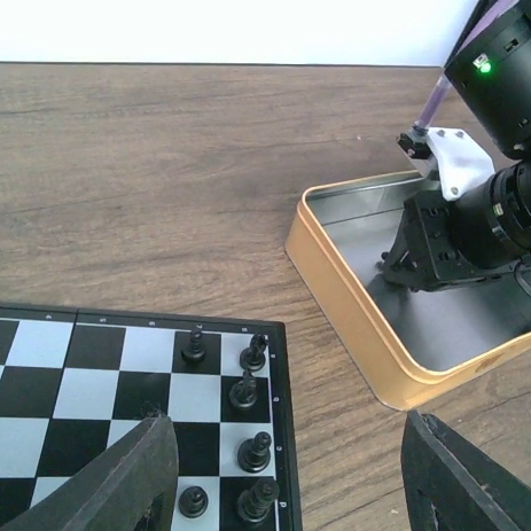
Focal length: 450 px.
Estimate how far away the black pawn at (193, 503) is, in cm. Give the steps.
Real size ~ 1.6 cm
Opposite edges: (193, 486), (193, 517)
Size in the image = 517 - 486 = 31 px
Distance from the camera = focal length * real size / size in the image = 450 * 1.6 / 31 = 23.2 cm
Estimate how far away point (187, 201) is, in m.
0.409
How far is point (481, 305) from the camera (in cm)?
41.1
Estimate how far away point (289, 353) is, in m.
0.334
